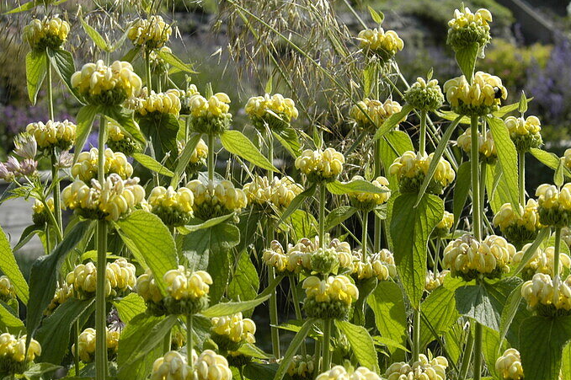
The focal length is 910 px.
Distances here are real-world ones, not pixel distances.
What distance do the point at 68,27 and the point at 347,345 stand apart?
63 centimetres

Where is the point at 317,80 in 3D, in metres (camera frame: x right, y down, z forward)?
(0.06, -0.20, 1.68)

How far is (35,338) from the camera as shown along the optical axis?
1.09m

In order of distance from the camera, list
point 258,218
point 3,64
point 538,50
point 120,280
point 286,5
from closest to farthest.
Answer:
point 120,280 → point 258,218 → point 286,5 → point 3,64 → point 538,50

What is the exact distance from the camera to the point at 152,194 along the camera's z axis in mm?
1053

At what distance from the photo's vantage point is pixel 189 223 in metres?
1.05

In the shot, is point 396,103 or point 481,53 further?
point 396,103

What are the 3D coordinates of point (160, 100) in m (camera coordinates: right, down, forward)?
(-0.16, -0.12, 1.19)

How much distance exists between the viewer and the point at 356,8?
34.2 feet

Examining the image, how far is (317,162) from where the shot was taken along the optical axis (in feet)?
3.67

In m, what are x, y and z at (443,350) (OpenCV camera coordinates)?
(0.27, 0.27, 1.58)

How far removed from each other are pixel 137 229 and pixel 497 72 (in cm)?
898

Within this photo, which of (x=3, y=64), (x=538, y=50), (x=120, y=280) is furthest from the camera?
(x=538, y=50)

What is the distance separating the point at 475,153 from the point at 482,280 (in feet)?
0.49

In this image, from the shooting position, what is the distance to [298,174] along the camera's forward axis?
1.45 metres

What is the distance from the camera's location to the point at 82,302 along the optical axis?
1.01 m

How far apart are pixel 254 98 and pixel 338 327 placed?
0.39 metres

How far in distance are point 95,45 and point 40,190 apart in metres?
0.36

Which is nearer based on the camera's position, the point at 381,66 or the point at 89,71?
the point at 89,71

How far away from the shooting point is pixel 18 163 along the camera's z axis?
1.62 metres

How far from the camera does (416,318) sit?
115 cm

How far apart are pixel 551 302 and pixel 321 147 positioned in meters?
0.38

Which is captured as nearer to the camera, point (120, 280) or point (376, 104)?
point (120, 280)
